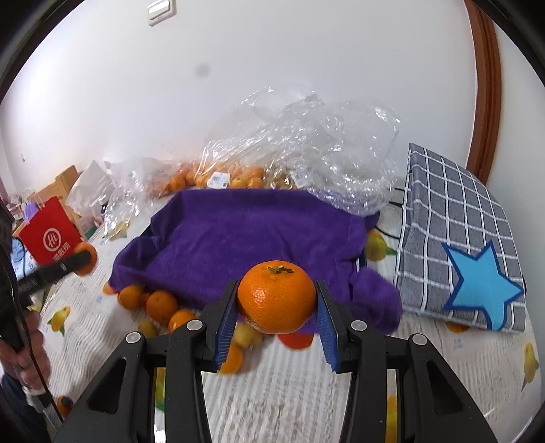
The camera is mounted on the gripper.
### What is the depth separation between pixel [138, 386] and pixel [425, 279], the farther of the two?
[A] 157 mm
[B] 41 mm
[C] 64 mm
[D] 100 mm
A

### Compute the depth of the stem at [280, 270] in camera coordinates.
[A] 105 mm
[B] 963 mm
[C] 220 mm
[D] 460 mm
A

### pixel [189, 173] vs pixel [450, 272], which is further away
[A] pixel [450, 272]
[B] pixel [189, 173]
B

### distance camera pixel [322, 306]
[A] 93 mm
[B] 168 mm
A

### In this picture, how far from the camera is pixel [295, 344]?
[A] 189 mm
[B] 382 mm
A

